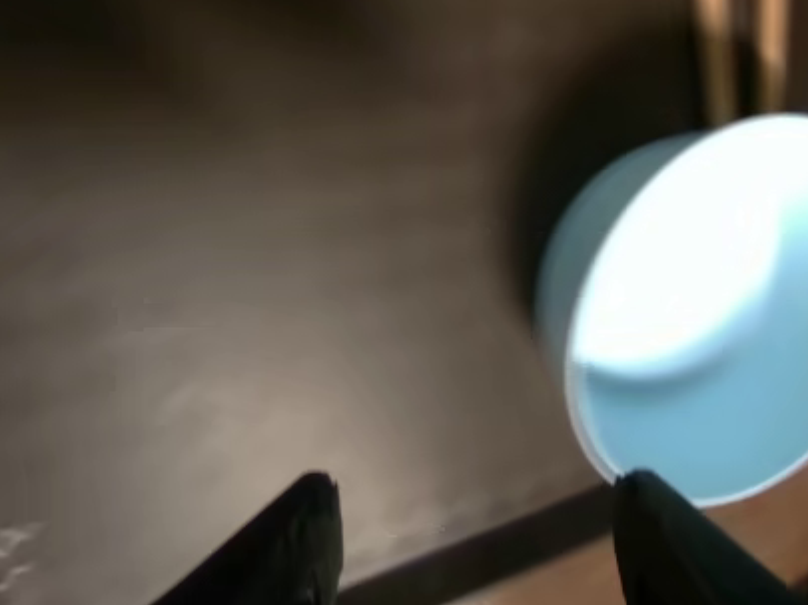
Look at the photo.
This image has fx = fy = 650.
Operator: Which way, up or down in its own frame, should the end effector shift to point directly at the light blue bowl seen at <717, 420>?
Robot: down
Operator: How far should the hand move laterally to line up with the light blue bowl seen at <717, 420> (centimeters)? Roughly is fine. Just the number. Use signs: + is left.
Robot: -9
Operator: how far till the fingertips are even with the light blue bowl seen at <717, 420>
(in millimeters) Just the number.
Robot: 111
